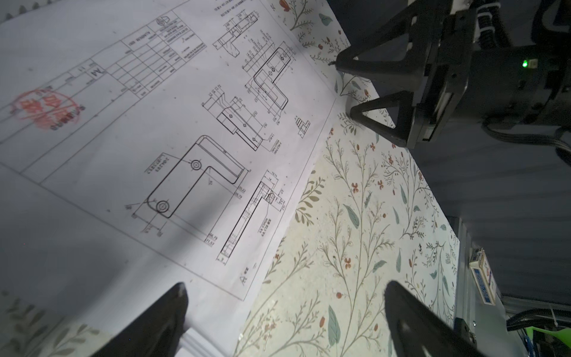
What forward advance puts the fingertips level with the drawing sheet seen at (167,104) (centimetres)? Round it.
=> 9 centimetres
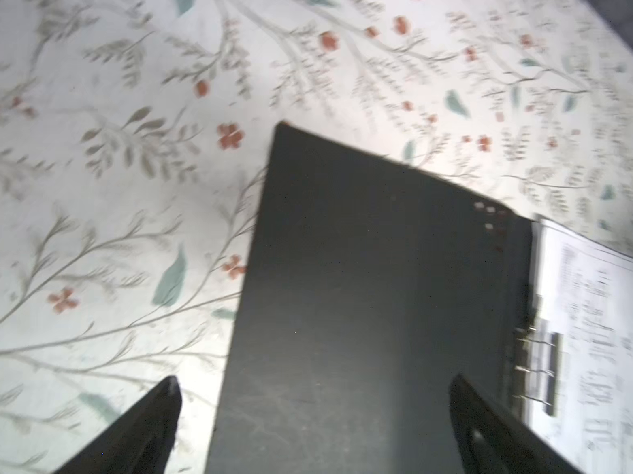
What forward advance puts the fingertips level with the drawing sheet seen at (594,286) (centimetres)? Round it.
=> 19 centimetres
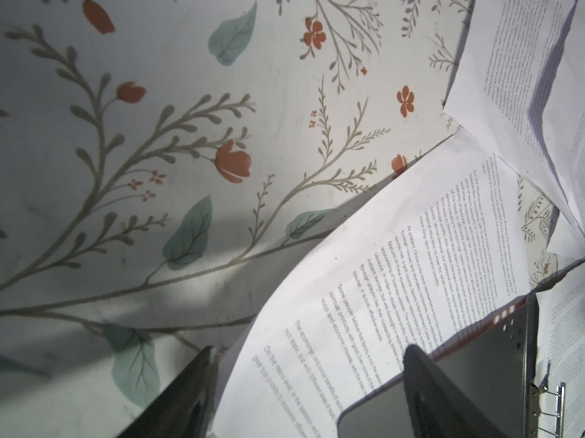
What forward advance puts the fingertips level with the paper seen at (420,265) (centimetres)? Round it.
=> 8 centimetres
